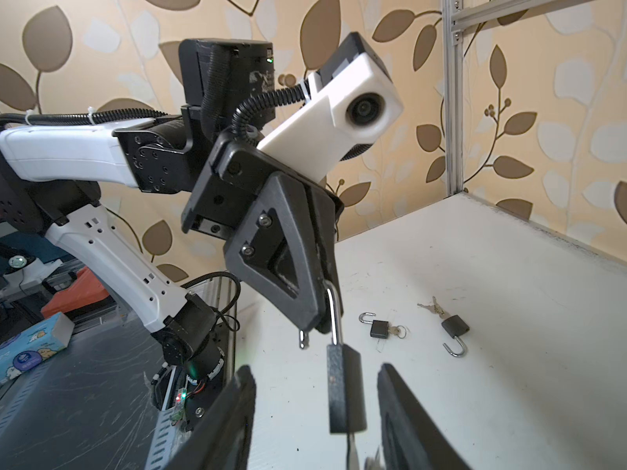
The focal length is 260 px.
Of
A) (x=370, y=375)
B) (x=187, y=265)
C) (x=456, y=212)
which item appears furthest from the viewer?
(x=187, y=265)

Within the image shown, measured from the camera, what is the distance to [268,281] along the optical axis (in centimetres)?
14.2

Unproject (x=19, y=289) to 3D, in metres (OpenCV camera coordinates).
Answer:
(-1.143, 0.198, 1.042)

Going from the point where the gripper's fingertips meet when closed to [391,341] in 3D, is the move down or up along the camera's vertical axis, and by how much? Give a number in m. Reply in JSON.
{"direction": "down", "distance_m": 0.125}

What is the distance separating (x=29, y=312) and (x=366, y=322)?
143.5 centimetres

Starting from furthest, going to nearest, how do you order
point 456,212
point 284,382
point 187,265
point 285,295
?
point 187,265 → point 456,212 → point 284,382 → point 285,295

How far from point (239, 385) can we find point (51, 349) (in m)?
0.899

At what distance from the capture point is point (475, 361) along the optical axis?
397 millimetres

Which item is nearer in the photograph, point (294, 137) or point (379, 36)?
point (294, 137)

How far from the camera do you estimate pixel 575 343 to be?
1.237 ft

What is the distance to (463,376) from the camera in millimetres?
384

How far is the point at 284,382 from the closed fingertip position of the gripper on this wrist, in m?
0.407

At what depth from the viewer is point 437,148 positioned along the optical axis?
0.797 metres

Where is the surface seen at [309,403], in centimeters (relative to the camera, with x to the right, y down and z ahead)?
(-0.6, 24.5, 41.5)

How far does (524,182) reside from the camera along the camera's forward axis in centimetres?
61.7

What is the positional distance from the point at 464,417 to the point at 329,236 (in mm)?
346

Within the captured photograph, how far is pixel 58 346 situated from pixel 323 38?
97.1cm

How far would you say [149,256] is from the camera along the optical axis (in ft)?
2.399

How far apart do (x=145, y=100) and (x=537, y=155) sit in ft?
2.862

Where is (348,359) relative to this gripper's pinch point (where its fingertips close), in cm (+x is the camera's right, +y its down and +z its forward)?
(1.4, -0.2, 1.0)

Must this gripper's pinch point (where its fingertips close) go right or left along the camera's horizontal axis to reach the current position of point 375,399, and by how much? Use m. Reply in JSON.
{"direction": "right", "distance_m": 0.092}

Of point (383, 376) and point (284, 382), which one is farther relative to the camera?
point (284, 382)

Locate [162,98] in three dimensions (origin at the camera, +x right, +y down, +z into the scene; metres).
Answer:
(-0.338, -0.287, 0.588)

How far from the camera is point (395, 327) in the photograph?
474 mm

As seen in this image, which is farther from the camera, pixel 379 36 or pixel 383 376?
pixel 379 36

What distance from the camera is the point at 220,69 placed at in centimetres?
18.9

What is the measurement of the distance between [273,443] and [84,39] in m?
0.769
